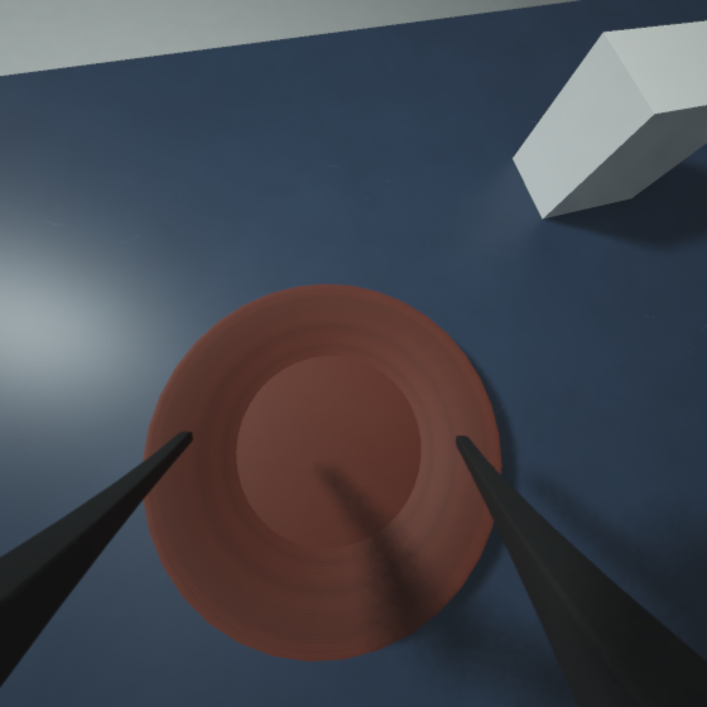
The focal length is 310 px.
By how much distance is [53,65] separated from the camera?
1.20m

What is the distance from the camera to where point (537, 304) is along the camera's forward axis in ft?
0.77

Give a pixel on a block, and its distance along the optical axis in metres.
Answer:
(620, 119), 0.185 metres

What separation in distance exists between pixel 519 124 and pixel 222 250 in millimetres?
280

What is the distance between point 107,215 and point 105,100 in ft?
0.33

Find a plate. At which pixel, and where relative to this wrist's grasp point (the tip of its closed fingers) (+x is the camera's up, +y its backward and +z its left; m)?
[321, 472], offset (-0.036, -0.056, 0.007)

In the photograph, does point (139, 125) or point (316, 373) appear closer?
point (316, 373)

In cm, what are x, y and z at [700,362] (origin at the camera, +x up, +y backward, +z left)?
(-0.7, -23.8, -26.6)

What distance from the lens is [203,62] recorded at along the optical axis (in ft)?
0.83

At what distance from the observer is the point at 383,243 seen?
0.763ft

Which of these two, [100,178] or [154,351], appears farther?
[100,178]

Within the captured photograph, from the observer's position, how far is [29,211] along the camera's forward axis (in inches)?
8.19

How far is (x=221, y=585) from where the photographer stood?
0.16 meters

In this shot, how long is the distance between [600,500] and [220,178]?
34.7cm

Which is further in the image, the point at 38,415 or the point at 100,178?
the point at 100,178

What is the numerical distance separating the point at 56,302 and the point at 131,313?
0.05m

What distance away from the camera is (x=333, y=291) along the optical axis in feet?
0.64

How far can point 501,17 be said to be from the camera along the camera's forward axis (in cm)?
30.9

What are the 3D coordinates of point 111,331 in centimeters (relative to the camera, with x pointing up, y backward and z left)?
(1.4, -19.6, 15.3)
